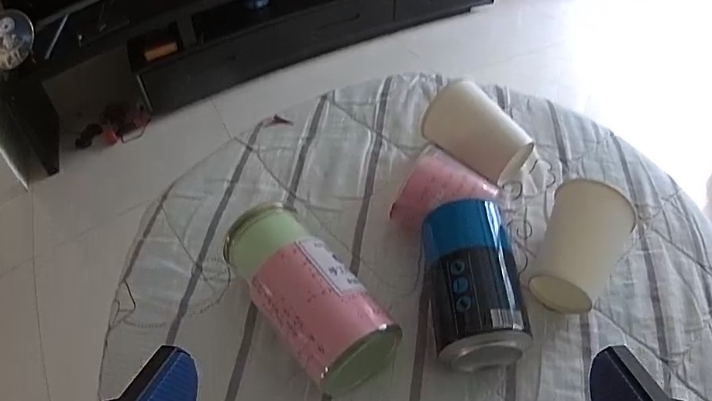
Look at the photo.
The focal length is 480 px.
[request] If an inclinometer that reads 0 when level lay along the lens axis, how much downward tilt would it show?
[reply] roughly 50 deg
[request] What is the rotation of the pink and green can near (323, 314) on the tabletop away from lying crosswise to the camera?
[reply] roughly 52 deg
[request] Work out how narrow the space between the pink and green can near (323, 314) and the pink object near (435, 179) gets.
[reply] roughly 7.1 cm
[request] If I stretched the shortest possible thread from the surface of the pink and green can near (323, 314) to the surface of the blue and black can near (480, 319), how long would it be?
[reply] roughly 2.5 cm
